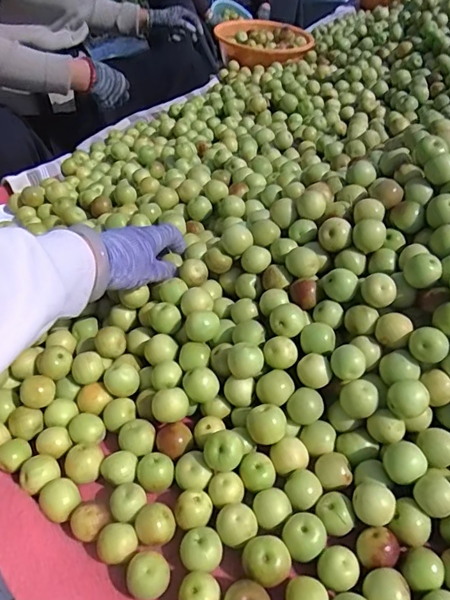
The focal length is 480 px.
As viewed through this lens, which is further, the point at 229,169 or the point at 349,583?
the point at 229,169

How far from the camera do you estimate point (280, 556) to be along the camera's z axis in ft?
1.164

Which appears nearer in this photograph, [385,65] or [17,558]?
[17,558]

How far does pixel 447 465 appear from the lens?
0.400 meters

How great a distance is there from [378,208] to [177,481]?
0.340 meters

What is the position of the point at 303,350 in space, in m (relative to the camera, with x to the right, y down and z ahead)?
(0.076, 0.048, 0.461)

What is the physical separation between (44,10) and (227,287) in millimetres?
784

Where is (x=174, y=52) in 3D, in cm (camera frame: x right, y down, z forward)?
(-13.5, -65.4, 126.3)

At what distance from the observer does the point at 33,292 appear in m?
0.353

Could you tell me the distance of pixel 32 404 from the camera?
0.458 m

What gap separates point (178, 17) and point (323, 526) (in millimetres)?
1299

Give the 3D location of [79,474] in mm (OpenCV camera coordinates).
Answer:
(-127, 153, 417)

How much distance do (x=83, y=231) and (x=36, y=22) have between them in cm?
73.7

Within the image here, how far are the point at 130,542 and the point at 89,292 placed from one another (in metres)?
0.209

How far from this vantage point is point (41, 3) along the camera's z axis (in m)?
0.947

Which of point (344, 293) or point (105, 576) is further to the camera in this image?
point (344, 293)

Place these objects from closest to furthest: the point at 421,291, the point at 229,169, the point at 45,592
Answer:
1. the point at 45,592
2. the point at 421,291
3. the point at 229,169

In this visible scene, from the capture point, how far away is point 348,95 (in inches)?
39.58

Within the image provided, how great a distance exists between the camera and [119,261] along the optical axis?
0.457m

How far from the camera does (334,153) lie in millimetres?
782

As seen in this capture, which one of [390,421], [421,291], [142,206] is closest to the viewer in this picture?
[390,421]

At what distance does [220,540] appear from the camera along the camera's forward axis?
1.218 ft

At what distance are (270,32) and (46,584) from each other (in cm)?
137.5
